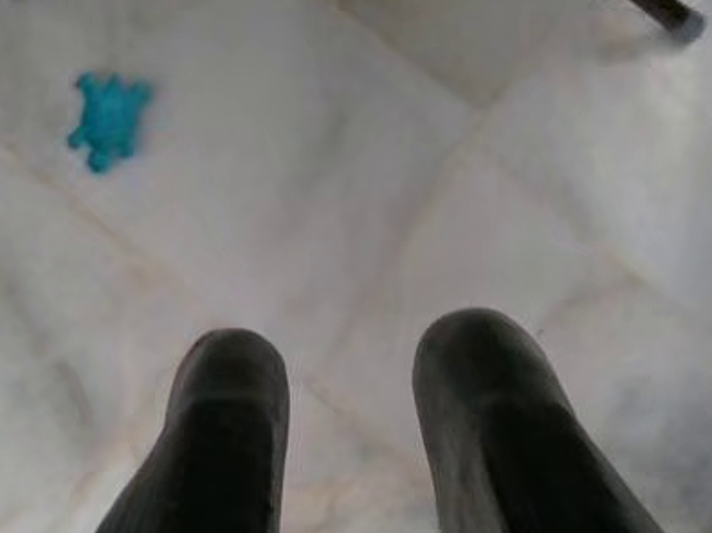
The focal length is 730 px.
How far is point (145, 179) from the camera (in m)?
0.696
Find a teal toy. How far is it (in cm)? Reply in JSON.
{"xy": [112, 103], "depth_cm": 68.3}
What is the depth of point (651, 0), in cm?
59.1
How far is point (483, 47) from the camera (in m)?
0.670
